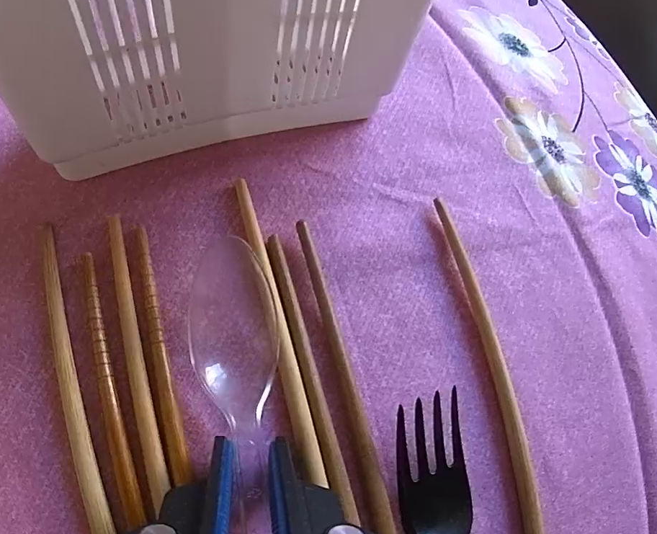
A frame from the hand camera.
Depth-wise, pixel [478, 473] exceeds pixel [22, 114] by 3 cm.
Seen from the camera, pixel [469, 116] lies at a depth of 19 cm.
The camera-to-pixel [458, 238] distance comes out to 16 cm.
